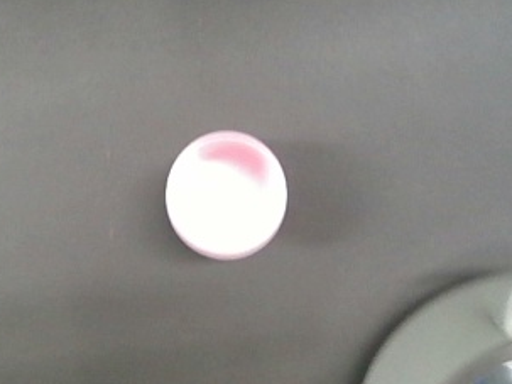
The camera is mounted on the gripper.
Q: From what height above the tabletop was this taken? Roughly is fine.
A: about 491 mm
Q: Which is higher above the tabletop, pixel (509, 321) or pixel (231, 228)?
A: pixel (509, 321)
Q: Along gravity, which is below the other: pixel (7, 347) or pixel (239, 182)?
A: pixel (7, 347)
